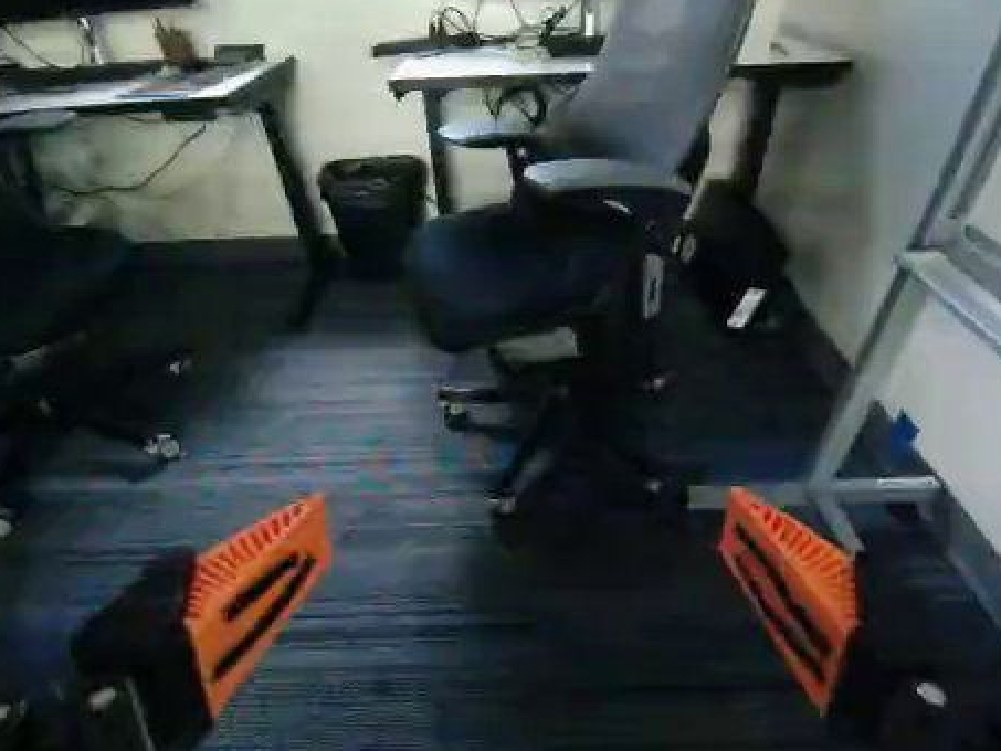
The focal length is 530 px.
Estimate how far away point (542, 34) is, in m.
1.66
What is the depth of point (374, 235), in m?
1.92
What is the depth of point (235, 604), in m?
0.13
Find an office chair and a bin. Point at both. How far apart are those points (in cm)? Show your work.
Office chair: pixel (557, 255), depth ~ 102.3 cm
Bin: pixel (374, 215), depth ~ 187.2 cm
Gap in the image plane ~ 69.0 cm
Depth gap = 187.2 - 102.3 = 84.9 cm
Straight-line distance = sqrt(gap in the image plane**2 + depth gap**2) = sqrt(69.0**2 + 84.9**2) = 109.4 cm
